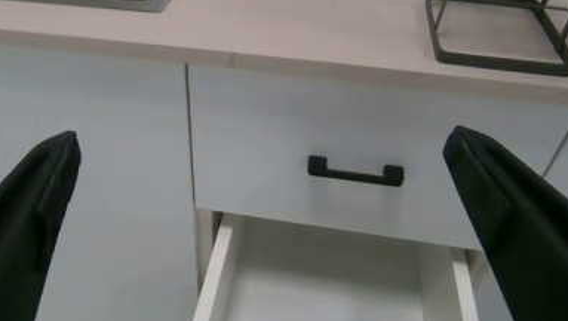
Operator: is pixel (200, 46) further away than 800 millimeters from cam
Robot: No
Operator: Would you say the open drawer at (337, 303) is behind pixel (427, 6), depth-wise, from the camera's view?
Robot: Yes
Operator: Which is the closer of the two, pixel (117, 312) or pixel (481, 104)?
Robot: Pixel (481, 104)
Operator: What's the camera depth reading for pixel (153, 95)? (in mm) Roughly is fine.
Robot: 515 millimeters
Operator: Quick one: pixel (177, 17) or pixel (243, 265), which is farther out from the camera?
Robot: Pixel (243, 265)
